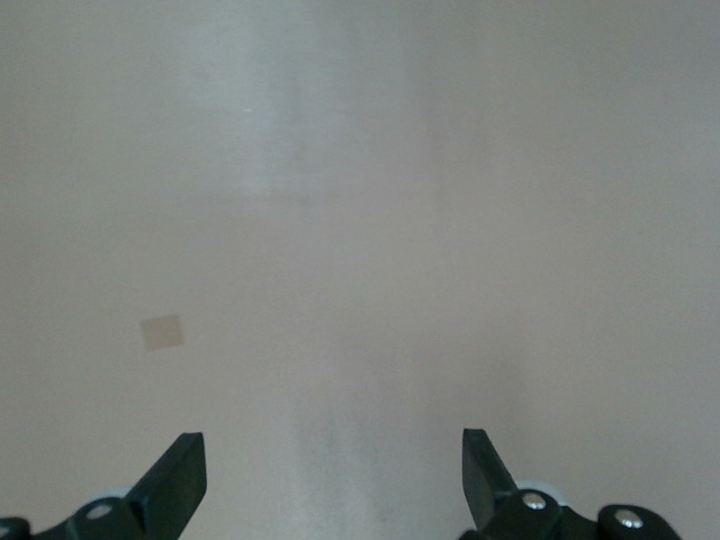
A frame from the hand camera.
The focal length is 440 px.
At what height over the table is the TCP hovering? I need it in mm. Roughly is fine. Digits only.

156

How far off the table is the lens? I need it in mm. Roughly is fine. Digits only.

317

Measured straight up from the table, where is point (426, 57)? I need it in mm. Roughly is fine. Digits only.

0

